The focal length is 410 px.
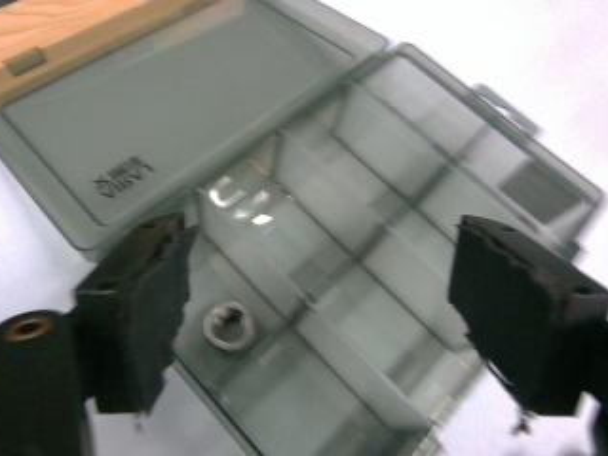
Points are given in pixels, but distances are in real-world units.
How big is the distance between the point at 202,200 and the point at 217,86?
0.328 ft

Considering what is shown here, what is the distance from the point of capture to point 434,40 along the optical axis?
295mm

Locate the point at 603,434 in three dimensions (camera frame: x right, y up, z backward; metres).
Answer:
(0.048, -0.033, -0.068)

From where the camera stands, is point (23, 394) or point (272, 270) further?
point (272, 270)

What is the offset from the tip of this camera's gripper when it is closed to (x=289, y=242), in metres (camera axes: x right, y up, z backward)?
(-0.011, 0.000, -0.094)

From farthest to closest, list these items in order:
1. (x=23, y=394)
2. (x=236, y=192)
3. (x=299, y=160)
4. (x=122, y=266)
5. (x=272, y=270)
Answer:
1. (x=236, y=192)
2. (x=299, y=160)
3. (x=272, y=270)
4. (x=122, y=266)
5. (x=23, y=394)

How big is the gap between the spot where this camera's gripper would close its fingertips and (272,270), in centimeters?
5.2

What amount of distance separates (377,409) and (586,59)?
303 mm

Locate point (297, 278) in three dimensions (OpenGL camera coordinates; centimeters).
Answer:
(-0.3, -2.4, -20.1)

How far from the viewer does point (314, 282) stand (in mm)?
202

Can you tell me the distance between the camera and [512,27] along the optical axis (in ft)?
1.04

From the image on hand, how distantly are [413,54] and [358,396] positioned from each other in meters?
0.18

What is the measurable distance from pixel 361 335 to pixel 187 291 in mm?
121

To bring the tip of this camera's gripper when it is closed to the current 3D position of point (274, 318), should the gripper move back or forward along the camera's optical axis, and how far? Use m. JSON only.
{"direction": "forward", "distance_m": 0.077}

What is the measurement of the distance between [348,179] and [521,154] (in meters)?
0.09

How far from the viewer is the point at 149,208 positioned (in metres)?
0.17

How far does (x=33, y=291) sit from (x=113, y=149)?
0.260 ft

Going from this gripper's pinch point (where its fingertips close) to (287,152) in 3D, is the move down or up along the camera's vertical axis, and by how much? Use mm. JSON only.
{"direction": "up", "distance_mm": 43}

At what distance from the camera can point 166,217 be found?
0.10 metres

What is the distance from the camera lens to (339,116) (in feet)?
0.75

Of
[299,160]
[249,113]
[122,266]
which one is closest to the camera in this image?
[122,266]

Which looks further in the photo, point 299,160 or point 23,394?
point 299,160

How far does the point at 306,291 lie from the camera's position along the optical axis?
19.9cm

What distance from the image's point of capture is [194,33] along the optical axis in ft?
0.83

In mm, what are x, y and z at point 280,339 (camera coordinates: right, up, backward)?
(-11, -51, -188)

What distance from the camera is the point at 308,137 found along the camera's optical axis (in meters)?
0.24
